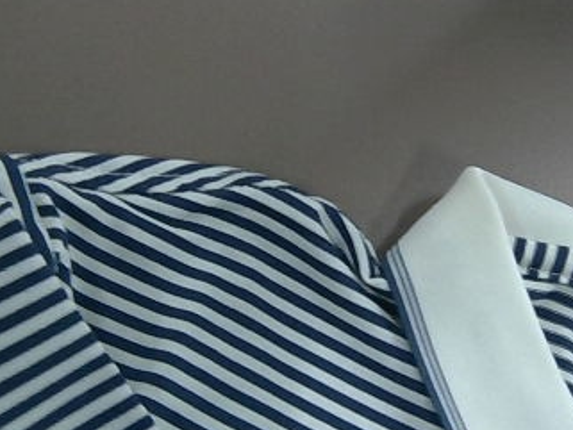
How far does the camera sit from the spot at 52,100 in cm? Answer: 23.6 cm from the camera.
How far off is the spot at 163,334 from whoever took this picture in cm? Answer: The camera is 21.7 cm from the spot at 163,334.
Quick check: how far is the spot at 45,352 from the spot at 132,182 in cm? Answer: Straight line: 5.3 cm.
Could you tell me how far apart the spot at 509,252 and the spot at 266,93 really are in cm? Answer: Looks like 8.7 cm.
What's the camera depth reading for the spot at 132,182 in cm? Answer: It's about 23.1 cm away.
As seen in the photo, which lies farther from the camera: the spot at 266,93 or the spot at 45,352? Answer: The spot at 266,93.
